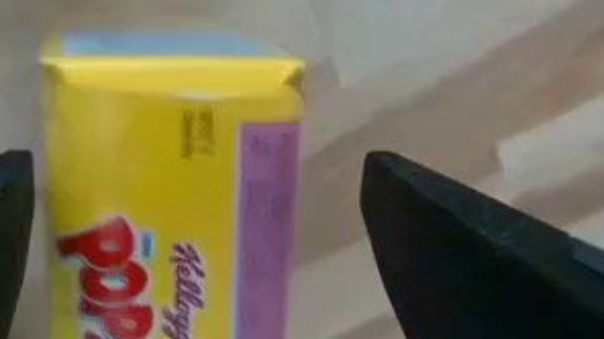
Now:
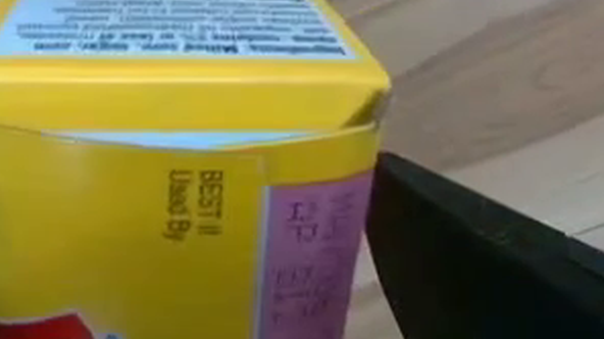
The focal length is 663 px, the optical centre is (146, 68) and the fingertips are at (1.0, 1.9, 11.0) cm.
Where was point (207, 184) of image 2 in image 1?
[203, 120]
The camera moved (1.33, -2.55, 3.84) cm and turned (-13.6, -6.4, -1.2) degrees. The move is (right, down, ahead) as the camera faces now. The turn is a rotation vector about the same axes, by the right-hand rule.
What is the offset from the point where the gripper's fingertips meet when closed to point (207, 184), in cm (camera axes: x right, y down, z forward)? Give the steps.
In image 1: (203, 120)
Lens distortion: small
With the camera's turn undone = (203, 120) rotated by (13.6, 6.4, 1.2) degrees = (280, -37)
Disparity in y = -37 − 184 = -221 px
Pixels from centre = -37 − 68 = -105 px
Depth = (focal length × move down − pixels from centre × move ahead) / disparity = (663 × (-2.55) − (-105) × 3.84) / (-221) = (-1690.65 − (-403.2)) / (-221) = -1287.45 / (-221) = 5.8 cm
Right of the camera = (x − centre x) × depth / focal length = (207 − 146) × 5.8 / 663 = 0.5 cm
Down from the camera = (y − centre y) × depth / focal length = (184 − 68) × 5.8 / 663 = 1.0 cm
Offset = (right, down, depth) − fingertips = (0.5, 1.0, 5.8) − (1.0, 1.9, 11.0) = (-0.5, -0.9, -5.2) cm
If I closed now, would that point be between the fingertips? no
